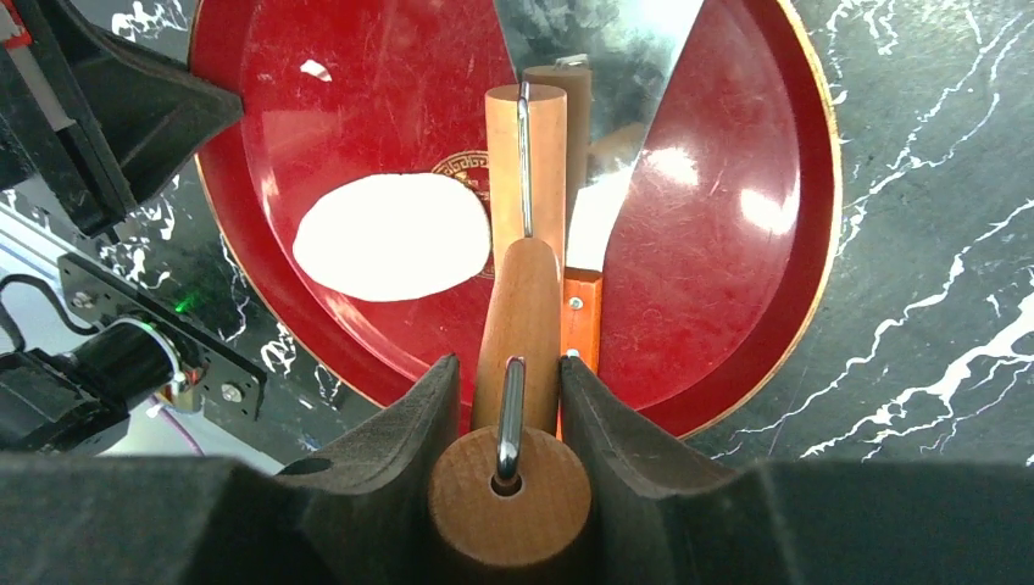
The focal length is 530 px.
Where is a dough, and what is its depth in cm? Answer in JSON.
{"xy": [393, 240], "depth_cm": 29.5}
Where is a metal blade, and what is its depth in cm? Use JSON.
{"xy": [629, 33], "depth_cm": 20.7}
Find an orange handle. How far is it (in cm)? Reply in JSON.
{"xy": [583, 280], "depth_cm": 26.2}
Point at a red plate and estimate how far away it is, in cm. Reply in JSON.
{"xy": [720, 256], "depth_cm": 24.2}
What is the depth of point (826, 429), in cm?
27.4
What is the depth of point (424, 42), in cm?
23.7
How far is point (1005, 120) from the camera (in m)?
0.183
